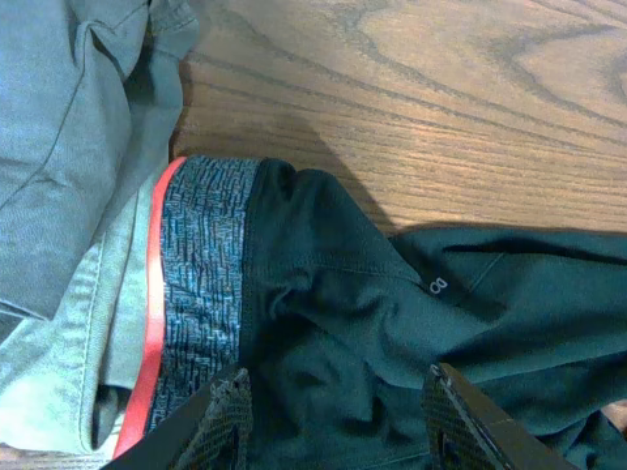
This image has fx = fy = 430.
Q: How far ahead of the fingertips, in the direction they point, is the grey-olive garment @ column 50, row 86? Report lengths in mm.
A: 91 mm.
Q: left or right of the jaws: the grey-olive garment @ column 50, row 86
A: Left, as far as I can tell.
